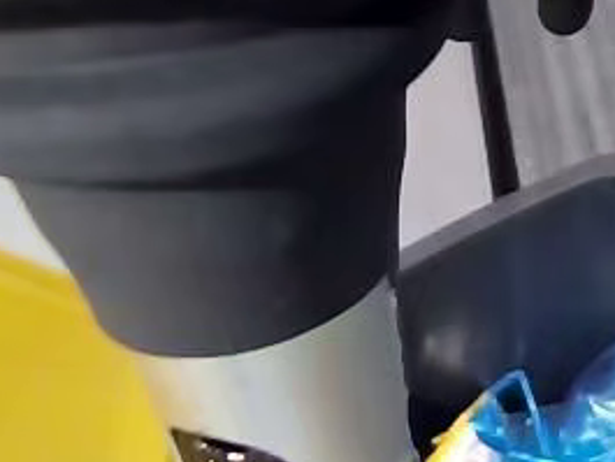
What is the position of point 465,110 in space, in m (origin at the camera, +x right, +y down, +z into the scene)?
(0.196, -0.152, 0.857)

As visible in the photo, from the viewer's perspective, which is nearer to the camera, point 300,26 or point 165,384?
point 300,26

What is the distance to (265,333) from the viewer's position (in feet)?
0.226

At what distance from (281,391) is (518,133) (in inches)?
30.33

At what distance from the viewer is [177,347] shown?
7.1 centimetres

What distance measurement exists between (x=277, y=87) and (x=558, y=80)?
78.4 cm

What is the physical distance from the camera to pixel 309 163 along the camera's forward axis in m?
0.058

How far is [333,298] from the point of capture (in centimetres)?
6.8

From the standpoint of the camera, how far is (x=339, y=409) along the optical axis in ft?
0.259

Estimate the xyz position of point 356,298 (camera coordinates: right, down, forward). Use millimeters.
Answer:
(5, 7, 70)

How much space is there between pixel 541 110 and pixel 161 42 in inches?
30.71

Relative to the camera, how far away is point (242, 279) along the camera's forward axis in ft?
0.214

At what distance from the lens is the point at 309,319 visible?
69mm

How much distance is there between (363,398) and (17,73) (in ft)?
0.153

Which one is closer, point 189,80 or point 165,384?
point 189,80

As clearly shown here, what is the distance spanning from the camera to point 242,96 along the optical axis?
0.054 m

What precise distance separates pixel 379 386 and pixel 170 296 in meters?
0.027

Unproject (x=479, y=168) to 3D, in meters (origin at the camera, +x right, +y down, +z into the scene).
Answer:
(0.204, -0.075, 0.817)

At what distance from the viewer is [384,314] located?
0.075m
